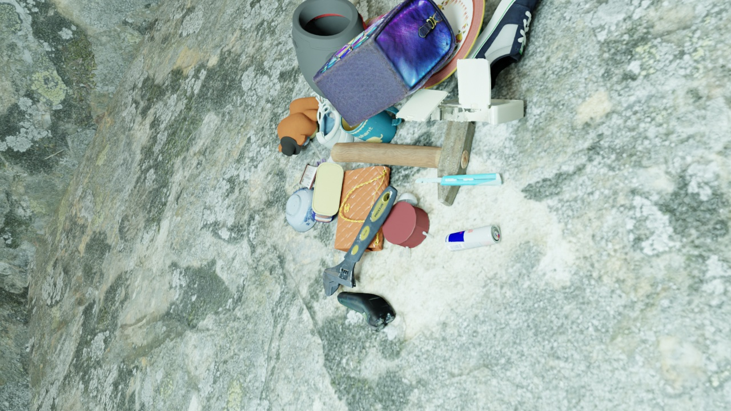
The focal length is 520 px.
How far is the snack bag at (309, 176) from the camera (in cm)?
124.4
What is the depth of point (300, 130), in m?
1.27
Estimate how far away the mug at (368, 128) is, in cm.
109.7
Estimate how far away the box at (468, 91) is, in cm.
87.4
